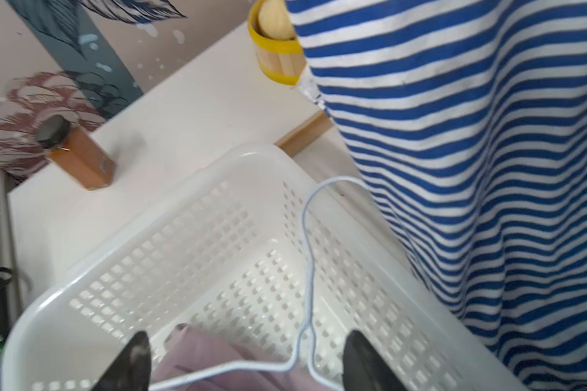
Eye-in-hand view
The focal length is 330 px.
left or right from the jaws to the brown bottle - Left.
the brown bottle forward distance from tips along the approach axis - 32 centimeters.
